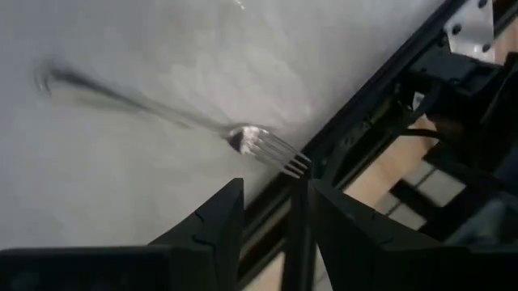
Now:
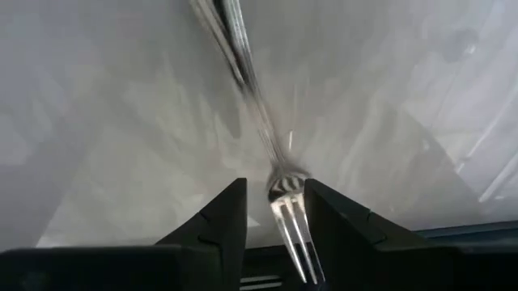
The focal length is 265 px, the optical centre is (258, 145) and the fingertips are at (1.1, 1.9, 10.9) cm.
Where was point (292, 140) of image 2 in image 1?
[212, 114]
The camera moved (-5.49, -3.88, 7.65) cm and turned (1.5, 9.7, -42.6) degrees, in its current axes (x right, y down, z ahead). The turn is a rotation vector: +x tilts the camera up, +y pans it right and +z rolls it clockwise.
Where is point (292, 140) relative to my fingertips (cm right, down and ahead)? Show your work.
Match in image 1: (212, 114)
Lens distortion: small
With the camera's turn undone = (212, 114) rotated by (-1.5, -9.7, 42.6) degrees = (201, 80)
Parallax in x = 201 - 292 = -91 px
Pixels from centre = 201 - 258 = -57 px
Depth = (focal length * move right - pixels from centre * move ahead) / parallax = (265 * (-5.49) - (-57) * 7.65) / (-91) = (-1454.85 - (-436.05)) / (-91) = -1018.8 / (-91) = 11.2 cm
Right of the camera = (x - centre x) * depth / focal length = (292 - 258) * 11.2 / 265 = 1.4 cm
Down from the camera = (y - centre y) * depth / focal length = (140 - 145) * 11.2 / 265 = -0.2 cm
Offset = (right, down, depth) - fingertips = (1.4, -0.2, 11.2) - (1.1, 1.9, 10.9) = (0.3, -2.1, 0.3) cm
Between the fingers? no
